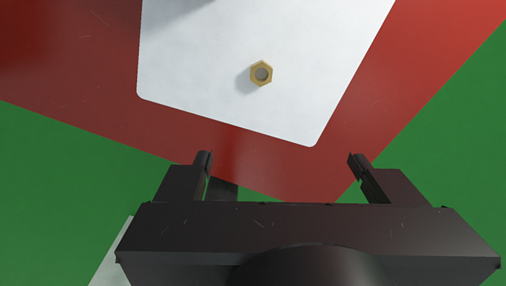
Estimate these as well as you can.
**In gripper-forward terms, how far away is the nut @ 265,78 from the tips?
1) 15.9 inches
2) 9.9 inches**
2

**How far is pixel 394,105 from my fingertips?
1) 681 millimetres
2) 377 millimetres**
2

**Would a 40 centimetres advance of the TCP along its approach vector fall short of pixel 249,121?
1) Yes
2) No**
2

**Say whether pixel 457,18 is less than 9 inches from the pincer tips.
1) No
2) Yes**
1

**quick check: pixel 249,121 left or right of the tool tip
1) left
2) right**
1

